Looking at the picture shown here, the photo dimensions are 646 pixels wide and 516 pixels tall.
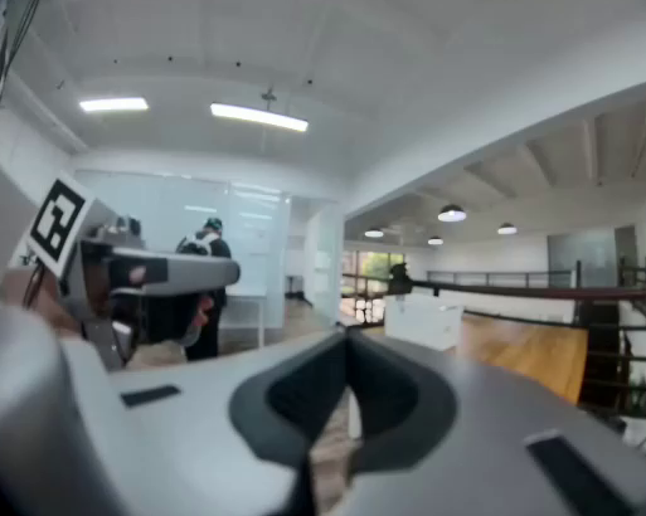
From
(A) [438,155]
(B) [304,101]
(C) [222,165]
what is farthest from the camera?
(C) [222,165]

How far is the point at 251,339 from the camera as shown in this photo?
276.1 centimetres

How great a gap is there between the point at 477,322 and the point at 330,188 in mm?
3375

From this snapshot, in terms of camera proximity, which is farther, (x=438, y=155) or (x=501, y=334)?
(x=438, y=155)

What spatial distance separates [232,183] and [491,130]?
3.72m

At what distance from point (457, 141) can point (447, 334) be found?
5.779ft

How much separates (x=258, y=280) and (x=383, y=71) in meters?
3.82

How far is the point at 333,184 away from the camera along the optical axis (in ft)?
12.11

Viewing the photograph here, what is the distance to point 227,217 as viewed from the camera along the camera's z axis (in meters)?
3.12

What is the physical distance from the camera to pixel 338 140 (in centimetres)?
349.3

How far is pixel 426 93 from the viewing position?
5.448 feet

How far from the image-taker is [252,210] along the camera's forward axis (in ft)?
10.67

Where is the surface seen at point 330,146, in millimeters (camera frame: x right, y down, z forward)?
(122, -2389, 3666)

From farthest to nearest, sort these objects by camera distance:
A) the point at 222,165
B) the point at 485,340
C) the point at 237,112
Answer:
the point at 222,165
the point at 237,112
the point at 485,340

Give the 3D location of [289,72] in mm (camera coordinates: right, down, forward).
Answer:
(-579, -2658, 2021)

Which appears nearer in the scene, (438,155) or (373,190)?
(438,155)

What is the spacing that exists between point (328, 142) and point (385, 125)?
1.47 metres

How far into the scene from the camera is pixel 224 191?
310.7 centimetres

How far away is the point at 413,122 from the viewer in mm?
1926

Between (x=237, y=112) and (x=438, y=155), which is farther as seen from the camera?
(x=237, y=112)

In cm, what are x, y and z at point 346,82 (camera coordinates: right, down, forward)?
(28.9, -261.9, 214.3)

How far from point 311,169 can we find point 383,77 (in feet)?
6.91

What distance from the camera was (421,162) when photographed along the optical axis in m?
1.83
